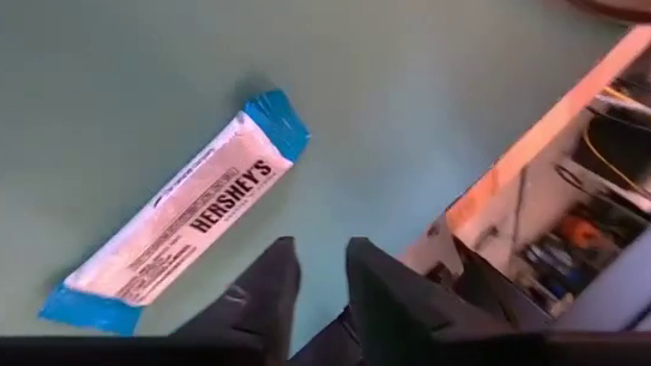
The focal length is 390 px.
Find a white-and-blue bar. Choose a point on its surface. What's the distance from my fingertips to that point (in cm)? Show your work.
Where the fingertips would meet: at (329, 260), depth: about 10.9 cm
White-and-blue bar: at (179, 222), depth: about 11.7 cm
Ahead = object depth - fingertip depth = 11.7 - 10.9 = 0.8 cm
Right of the fingertips: about -4.4 cm
Down from the fingertips: about -1.0 cm
Total distance = sqrt(ahead^2 + right^2 + down^2) = sqrt(0.8^2 + (-4.4)^2 + (-1.0)^2) = 4.6 cm
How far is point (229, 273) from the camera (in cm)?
15.0
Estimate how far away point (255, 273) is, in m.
0.081
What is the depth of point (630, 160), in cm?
308.5
